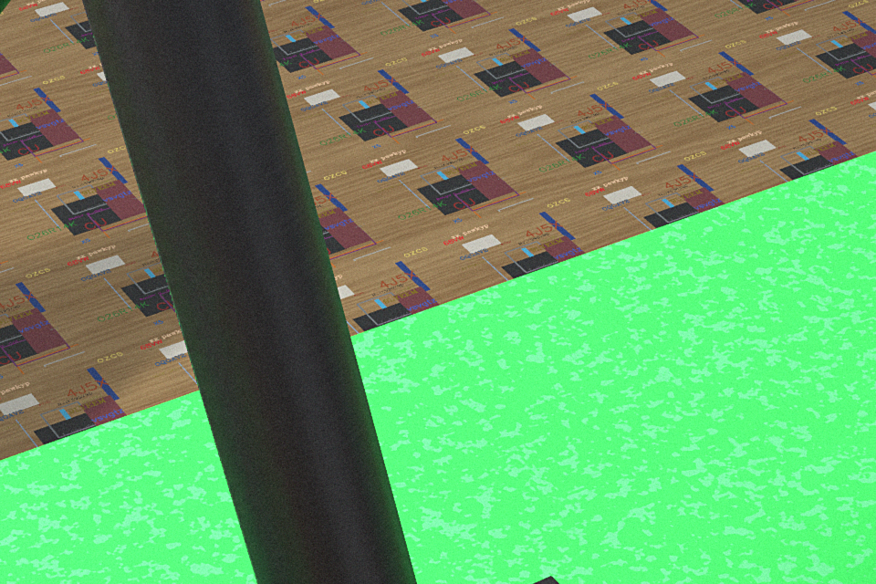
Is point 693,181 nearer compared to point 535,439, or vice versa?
point 535,439

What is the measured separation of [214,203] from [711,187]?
2223 mm

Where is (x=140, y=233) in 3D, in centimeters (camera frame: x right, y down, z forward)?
(-31.3, -6.2, 317.0)

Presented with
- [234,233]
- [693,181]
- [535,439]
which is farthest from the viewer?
[693,181]

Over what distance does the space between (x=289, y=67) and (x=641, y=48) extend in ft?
1.327

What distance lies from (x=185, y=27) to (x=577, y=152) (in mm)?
2298

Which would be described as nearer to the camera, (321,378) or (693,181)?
(321,378)

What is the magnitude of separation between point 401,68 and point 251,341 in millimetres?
2402

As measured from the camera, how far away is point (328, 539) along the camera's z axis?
1089 millimetres

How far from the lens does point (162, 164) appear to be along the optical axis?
40.23 inches

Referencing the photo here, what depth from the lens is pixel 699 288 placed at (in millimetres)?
1782

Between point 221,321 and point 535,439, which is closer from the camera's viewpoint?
point 221,321

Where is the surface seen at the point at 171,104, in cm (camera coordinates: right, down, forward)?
(-8.9, -6.3, 100.7)

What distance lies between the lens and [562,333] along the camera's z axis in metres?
1.748

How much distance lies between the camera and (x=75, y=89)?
341.5 centimetres

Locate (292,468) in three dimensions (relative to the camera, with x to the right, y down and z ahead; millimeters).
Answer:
(-52, 63, 1075)

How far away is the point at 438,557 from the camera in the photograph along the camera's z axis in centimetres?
158.4

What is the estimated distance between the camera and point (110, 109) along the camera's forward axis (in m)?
3.379

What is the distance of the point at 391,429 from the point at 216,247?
65.2 centimetres

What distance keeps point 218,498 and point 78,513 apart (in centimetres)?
7.6

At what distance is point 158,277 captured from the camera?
10.171 feet

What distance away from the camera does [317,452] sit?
1074 millimetres

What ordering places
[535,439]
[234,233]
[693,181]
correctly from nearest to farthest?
[234,233] < [535,439] < [693,181]
